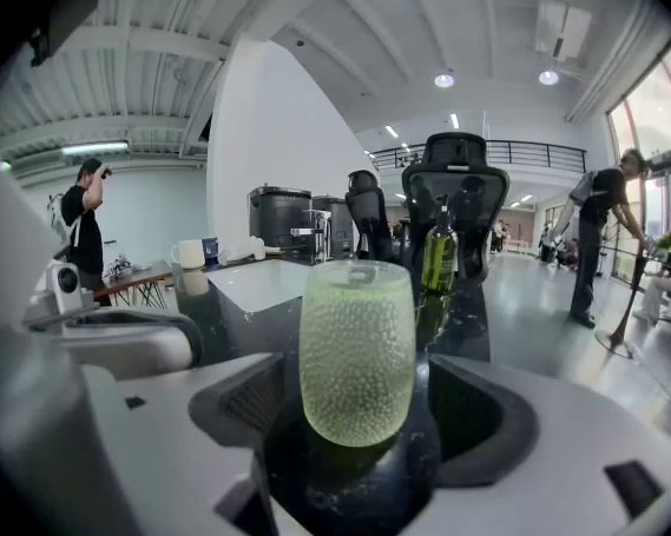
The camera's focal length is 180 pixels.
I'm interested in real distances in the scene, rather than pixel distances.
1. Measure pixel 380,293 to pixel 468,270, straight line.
100.1 cm
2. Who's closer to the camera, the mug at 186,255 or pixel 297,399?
pixel 297,399
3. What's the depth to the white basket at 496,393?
white basket not visible
